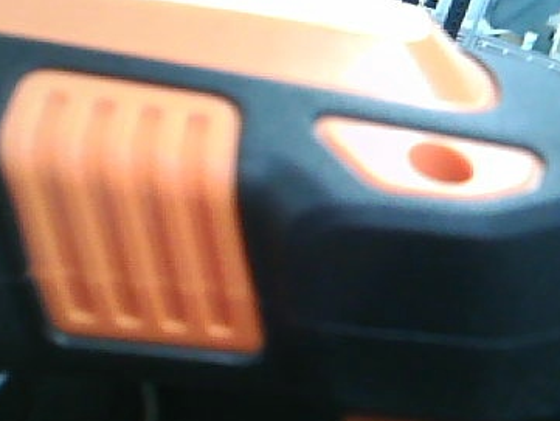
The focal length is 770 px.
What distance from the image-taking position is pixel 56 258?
6.3 cm

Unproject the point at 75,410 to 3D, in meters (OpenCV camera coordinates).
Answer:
(-0.023, 0.022, 0.090)

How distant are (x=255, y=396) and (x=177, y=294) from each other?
0.037ft

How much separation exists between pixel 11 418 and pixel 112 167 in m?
0.044

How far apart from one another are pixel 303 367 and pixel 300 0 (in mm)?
43

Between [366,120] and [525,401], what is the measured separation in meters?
0.026

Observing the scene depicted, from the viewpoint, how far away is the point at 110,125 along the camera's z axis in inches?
2.40

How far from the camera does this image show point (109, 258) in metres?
0.063

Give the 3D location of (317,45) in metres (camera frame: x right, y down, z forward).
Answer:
(0.004, -0.016, 0.072)

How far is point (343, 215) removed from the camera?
0.056 meters

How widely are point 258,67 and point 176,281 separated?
0.065 feet

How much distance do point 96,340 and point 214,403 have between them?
3.5cm

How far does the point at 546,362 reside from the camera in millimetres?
61

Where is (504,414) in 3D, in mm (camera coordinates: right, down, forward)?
(18, 16, 63)

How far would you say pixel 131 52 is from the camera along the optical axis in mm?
67

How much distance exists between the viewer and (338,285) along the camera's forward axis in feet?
0.191

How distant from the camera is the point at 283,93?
0.065 m

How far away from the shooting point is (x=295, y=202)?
0.057 meters
